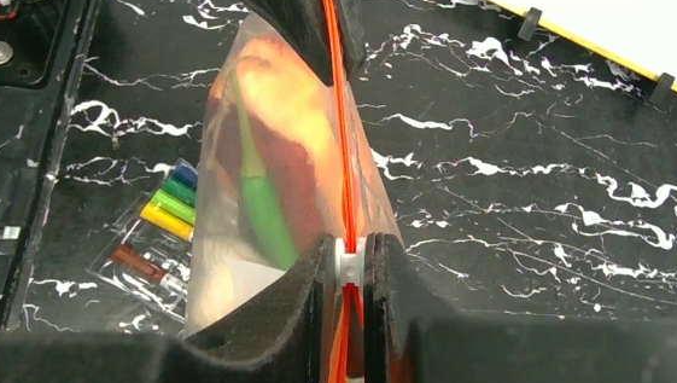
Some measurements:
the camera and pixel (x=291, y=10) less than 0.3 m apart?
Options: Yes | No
Yes
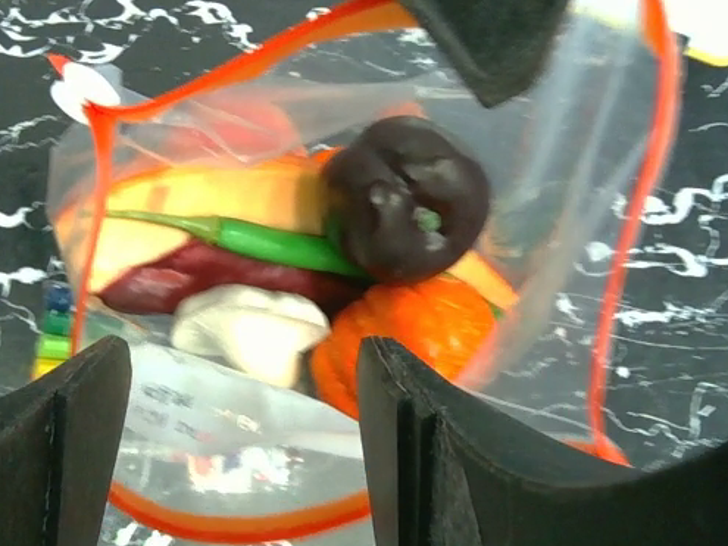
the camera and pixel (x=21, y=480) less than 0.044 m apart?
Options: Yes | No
No
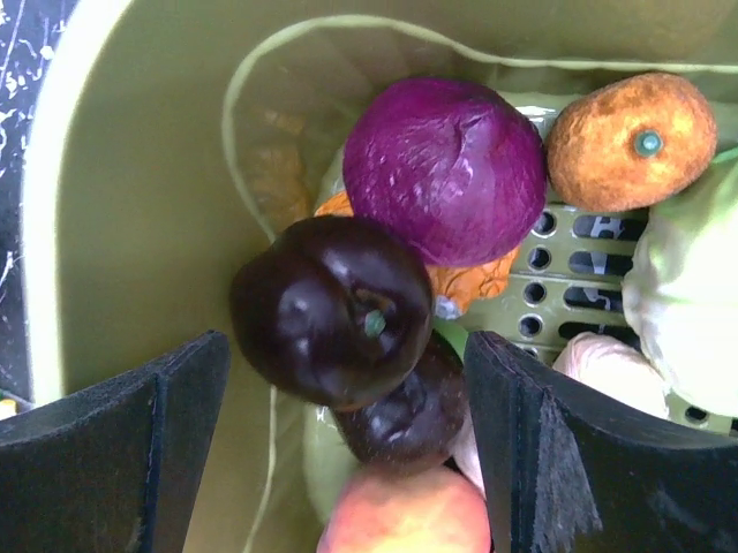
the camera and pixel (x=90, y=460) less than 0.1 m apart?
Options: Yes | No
Yes
